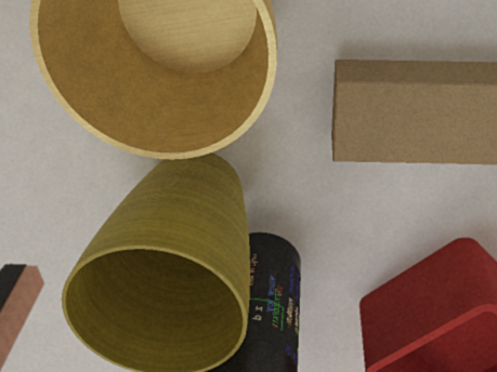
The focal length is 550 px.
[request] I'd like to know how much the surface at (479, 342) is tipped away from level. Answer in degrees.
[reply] 0 deg
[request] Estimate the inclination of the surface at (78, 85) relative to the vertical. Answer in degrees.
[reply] 4 deg
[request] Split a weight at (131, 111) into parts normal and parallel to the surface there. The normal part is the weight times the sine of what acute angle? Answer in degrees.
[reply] 7 deg
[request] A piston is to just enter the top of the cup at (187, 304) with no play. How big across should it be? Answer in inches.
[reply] 3.2 inches
